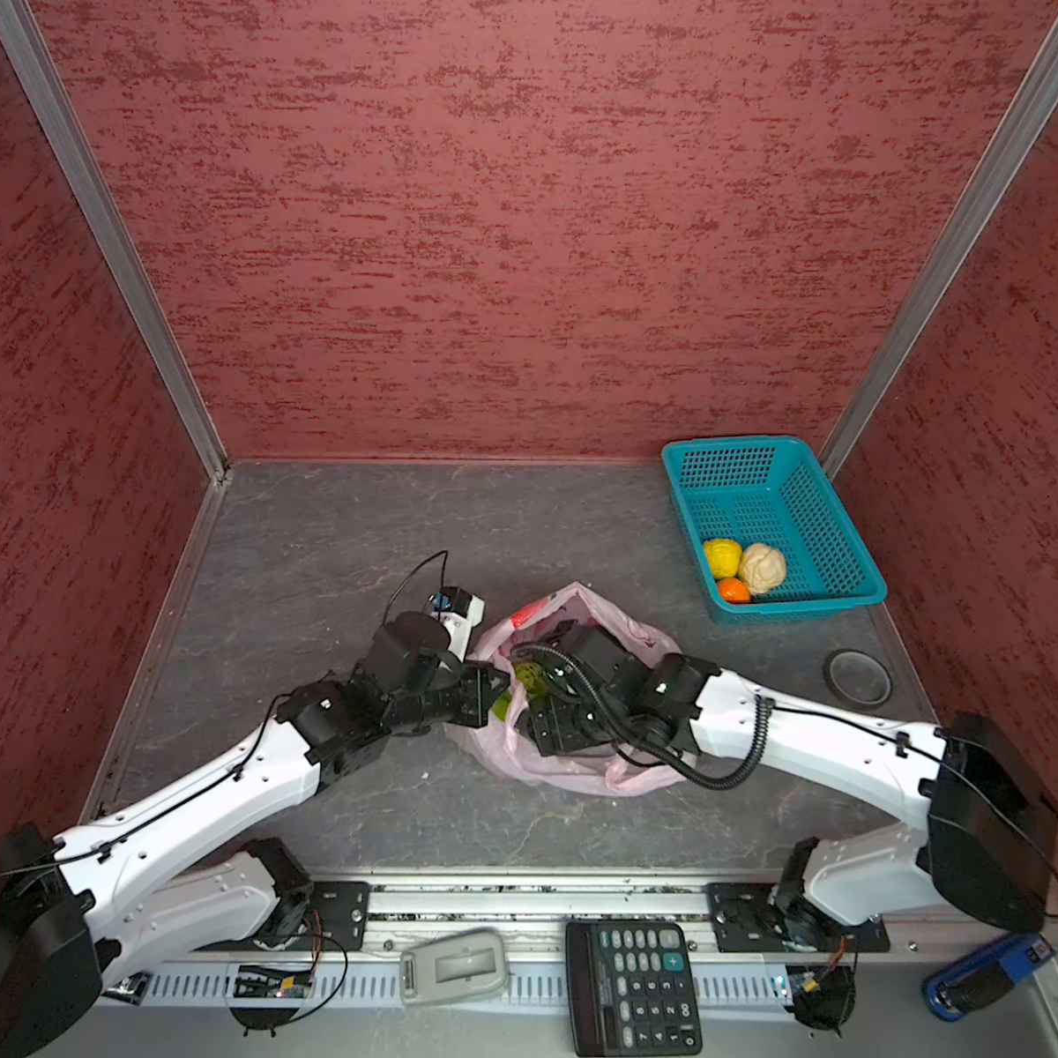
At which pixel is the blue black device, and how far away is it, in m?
(991, 968), 0.694 m
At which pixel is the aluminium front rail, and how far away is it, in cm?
(532, 915), 76.8 cm
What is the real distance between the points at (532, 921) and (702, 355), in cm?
88.1
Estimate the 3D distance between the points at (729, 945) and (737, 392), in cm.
84.6
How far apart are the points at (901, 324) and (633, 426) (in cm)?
45.1
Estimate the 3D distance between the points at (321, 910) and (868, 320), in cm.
117.2
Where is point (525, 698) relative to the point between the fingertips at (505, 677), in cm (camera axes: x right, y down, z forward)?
2.3, 1.5, -3.8
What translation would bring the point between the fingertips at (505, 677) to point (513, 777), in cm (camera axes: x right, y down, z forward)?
0.9, 10.6, -3.7
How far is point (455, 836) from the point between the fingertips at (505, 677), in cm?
22.6
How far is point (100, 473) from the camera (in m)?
0.910
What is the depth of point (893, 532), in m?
1.083
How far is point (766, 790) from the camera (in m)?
0.860
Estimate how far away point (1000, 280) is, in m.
0.865
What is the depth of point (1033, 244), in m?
0.811
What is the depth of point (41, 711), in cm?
78.9
